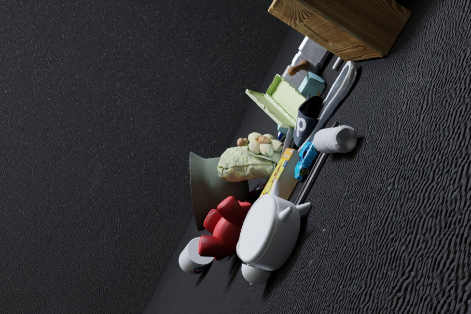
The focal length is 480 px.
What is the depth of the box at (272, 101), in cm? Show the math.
Opposite edges: (247, 89), (285, 127)
Physical span ≈ 14.0 cm
Span in pixels = √((285 − 247)² + (127 − 89)²) = 54 px
Distance from the camera = focal length × physical span / span in pixels = 480 × 14.0 / 54 = 124.4 cm
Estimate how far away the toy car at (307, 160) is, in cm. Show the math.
Opposite edges: (312, 140), (295, 178)
Physical span ≈ 8.4 cm
Span in pixels = √((312 − 295)² + (178 − 140)²) = 42 px
Distance from the camera = focal length × physical span / span in pixels = 480 × 8.4 / 42 = 96.0 cm
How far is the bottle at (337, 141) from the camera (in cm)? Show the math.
Opposite edges: (313, 138), (357, 138)
Physical span ≈ 7.6 cm
Span in pixels = 357 − 313 = 44 px
Distance from the camera = focal length × physical span / span in pixels = 480 × 7.6 / 44 = 82.9 cm
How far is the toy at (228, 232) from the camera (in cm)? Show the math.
Opposite edges: (233, 196), (212, 257)
Physical span ≈ 15.8 cm
Span in pixels = √((233 − 212)² + (257 − 196)²) = 65 px
Distance from the camera = focal length × physical span / span in pixels = 480 × 15.8 / 65 = 116.7 cm
